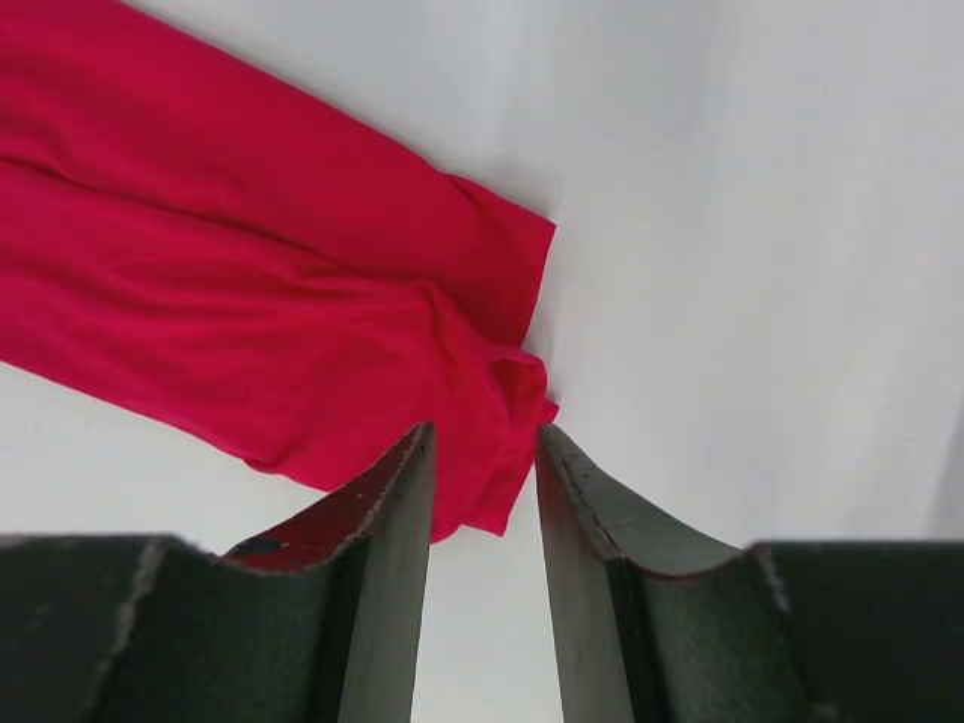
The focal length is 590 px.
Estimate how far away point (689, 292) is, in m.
0.276
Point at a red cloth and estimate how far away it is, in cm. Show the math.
Position in the image: (232, 262)
Endpoints: (182, 428), (321, 103)
Size in the image = sqrt((321 - 182)^2 + (428 - 103)^2) = 353 px
Physical size: about 17.2 cm
Depth = focal length * physical size / size in the image = 590 * 17.2 / 353 = 28.7 cm
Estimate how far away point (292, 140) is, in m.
0.255
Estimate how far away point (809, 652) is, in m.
0.031
